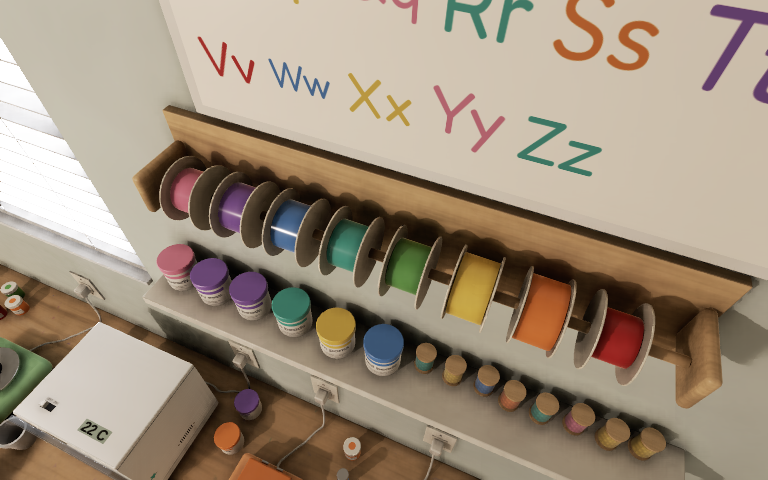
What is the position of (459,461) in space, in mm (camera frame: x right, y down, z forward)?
(181, 531, 1085)

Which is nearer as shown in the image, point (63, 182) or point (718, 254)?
point (718, 254)

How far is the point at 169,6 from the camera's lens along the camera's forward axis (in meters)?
0.444

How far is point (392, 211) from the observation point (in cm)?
52.4

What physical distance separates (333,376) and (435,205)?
36.7 centimetres

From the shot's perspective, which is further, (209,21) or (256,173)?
(256,173)

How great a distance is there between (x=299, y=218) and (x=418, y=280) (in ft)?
0.492

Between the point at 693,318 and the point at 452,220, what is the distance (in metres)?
0.259

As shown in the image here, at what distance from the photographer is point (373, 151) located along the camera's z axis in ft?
1.550

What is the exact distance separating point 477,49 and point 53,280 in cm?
152.6

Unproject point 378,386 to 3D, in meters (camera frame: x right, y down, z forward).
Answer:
(-0.009, 0.230, 0.709)

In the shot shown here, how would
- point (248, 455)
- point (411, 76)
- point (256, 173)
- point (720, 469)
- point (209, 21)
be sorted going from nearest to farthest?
point (411, 76), point (209, 21), point (256, 173), point (720, 469), point (248, 455)

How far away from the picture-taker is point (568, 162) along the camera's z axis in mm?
391

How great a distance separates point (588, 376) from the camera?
62.6 cm

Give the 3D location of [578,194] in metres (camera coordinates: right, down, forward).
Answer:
(0.176, -0.041, 0.410)

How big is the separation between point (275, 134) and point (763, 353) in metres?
0.573

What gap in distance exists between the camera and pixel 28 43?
0.596m

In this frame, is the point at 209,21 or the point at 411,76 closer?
the point at 411,76

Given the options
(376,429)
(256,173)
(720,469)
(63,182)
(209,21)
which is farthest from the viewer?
(376,429)

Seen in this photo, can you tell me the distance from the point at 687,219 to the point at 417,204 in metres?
0.250

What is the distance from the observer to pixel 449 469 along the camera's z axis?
112.1cm

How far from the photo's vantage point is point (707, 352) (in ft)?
1.340

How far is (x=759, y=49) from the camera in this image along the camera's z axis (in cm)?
28.3
